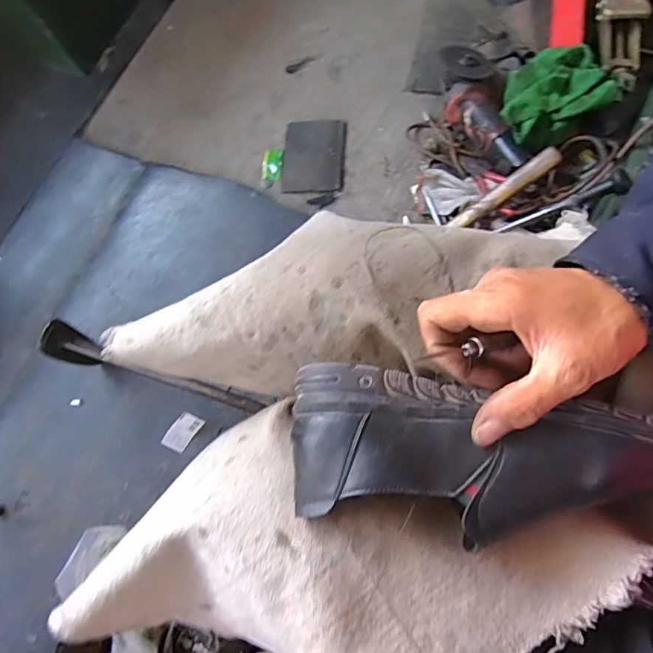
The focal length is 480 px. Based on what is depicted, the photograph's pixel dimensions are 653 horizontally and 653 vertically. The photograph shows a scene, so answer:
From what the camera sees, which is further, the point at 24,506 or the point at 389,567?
the point at 24,506

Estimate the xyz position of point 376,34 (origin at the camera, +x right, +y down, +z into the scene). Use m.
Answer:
(0.098, -0.567, 0.923)

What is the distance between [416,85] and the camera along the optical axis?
87.8 cm

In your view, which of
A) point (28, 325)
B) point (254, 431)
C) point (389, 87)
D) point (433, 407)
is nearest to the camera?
point (433, 407)

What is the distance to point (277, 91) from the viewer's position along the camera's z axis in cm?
90.5

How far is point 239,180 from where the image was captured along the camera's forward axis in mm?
881

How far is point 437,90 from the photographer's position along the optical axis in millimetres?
867

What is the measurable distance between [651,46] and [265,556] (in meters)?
0.957

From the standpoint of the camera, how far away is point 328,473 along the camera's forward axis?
0.278m

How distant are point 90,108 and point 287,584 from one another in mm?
970

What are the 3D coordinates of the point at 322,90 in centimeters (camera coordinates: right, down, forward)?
(-0.7, -44.8, 90.5)

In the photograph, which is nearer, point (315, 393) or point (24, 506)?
point (315, 393)

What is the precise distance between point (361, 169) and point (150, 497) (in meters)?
0.637

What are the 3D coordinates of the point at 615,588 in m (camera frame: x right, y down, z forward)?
(0.160, 0.145, 0.261)

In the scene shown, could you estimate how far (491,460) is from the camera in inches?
10.46

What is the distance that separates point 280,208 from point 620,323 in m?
0.668

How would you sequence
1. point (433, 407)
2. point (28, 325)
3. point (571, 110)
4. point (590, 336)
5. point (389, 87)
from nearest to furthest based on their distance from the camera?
point (590, 336) < point (433, 407) < point (571, 110) < point (28, 325) < point (389, 87)

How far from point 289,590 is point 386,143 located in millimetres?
763

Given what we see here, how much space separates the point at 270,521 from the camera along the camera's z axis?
29.4 centimetres

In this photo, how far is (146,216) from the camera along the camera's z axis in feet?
2.808

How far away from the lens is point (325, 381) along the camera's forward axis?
0.291 m

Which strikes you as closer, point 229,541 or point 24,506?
point 229,541

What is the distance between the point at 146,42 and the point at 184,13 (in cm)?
9.6
